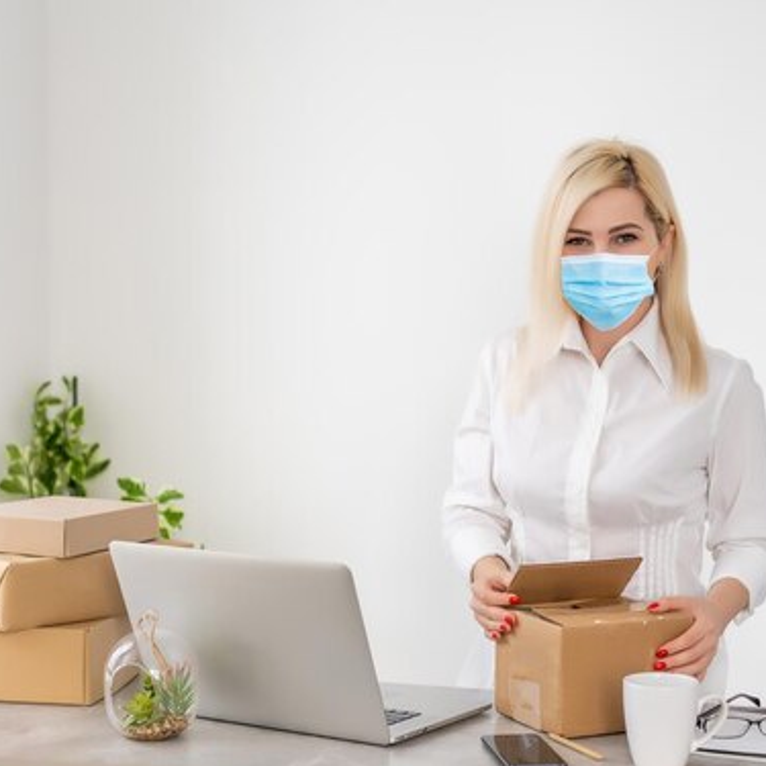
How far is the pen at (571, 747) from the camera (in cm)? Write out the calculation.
Edges: (546, 734), (603, 759)
True size across the line of sight ≈ 8.0 cm
Size in pixels = √((603 − 546)² + (759 − 734)²) = 62 px
Focal length ≈ 1420 px
Distance from the camera = focal length × true size / size in pixels = 1420 × 8.0 / 62 = 183.2 cm
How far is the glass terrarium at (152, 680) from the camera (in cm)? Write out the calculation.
Edges: (149, 612), (149, 742)
True size across the line of sight ≈ 17.1 cm
Size in pixels = 742 − 612 = 130 px
Distance from the camera = focal length × true size / size in pixels = 1420 × 17.1 / 130 = 186.8 cm
